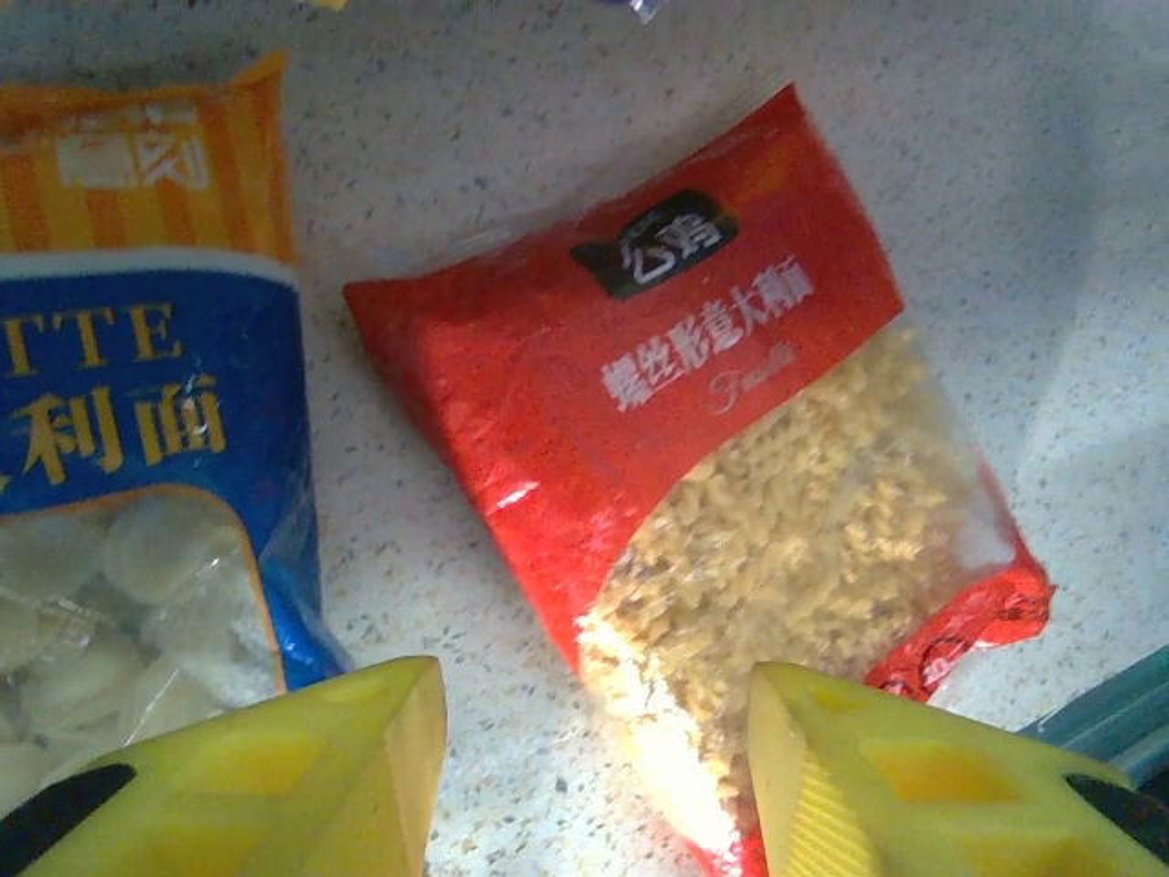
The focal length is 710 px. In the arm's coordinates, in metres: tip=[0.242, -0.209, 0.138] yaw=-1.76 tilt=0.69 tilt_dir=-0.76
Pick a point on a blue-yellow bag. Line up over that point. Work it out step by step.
Blue-yellow bag: pixel (128, 475)
Where the gripper would land: (418, 589)
Gap right in the picture: about -0.066 m
Gap up in the picture: about 0.030 m
Picture right, in the arm's axes = (cos(yaw), sin(yaw)) = (cos(-1.76), sin(-1.76)) = (-0.188, -0.982)
Picture up, in the arm's axes = (-sin(yaw), cos(yaw)) = (0.982, -0.188)
Move = gap right * picture right + gap up * picture up = -0.066 * (-0.188, -0.982) + 0.030 * (0.982, -0.188) = (0.042, 0.059) m
Target = tip + move = (0.242, -0.209) + (0.042, 0.059) = (0.284, -0.150) m
Distance to move = sqrt(0.042^2 + 0.059^2) = 0.072 m
Lined up already (within 0.02 m)? 0.072 >= 0.02, so no
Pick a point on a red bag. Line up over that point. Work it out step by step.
Red bag: pixel (731, 457)
Where the gripper would land: (418, 589)
Gap right in the picture: about 0.079 m
Gap up in the picture: about 0.040 m
Picture right, in the arm's axes = (cos(yaw), sin(yaw)) = (cos(-1.76), sin(-1.76)) = (-0.188, -0.982)
Picture up, in the arm's axes = (-sin(yaw), cos(yaw)) = (0.982, -0.188)
Move = gap right * picture right + gap up * picture up = 0.079 * (-0.188, -0.982) + 0.040 * (0.982, -0.188) = (0.024, -0.085) m
Target = tip + move = (0.242, -0.209) + (0.024, -0.085) = (0.266, -0.294) m
Distance to move = sqrt(0.024^2 + (-0.085)^2) = 0.088 m
Lined up already (within 0.02 m)? 0.088 >= 0.02, so no
